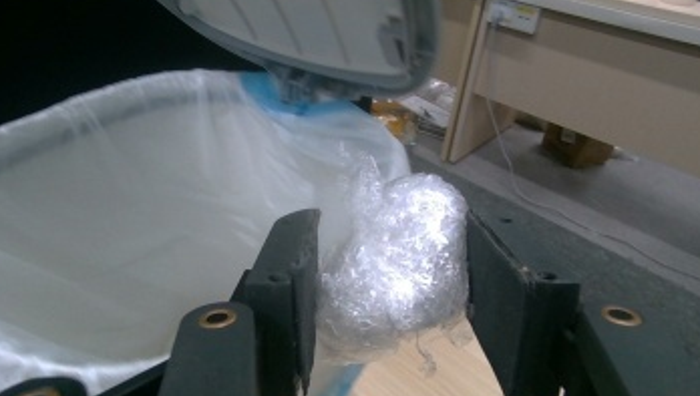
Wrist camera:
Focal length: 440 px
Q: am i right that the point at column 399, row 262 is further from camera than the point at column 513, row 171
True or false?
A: False.
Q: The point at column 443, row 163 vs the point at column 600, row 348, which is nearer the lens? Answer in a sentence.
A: The point at column 600, row 348 is nearer.
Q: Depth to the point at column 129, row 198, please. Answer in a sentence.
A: The camera is 28.9cm from the point at column 129, row 198.
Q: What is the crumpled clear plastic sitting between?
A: It is held between the two dark fingers of the gripper.
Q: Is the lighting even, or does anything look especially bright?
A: The lighting is uneven, with bright glare on the shiny plastic and a very dark upper left corner.
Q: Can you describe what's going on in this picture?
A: A dark two-fingered gripper holds a crumpled ball of clear plastic next to an open bin lined with a translucent white bag. The bin's lid is raised above it. Behind are a pale desk or partition, a trailing cable and a brown box-like object on a grey floor.
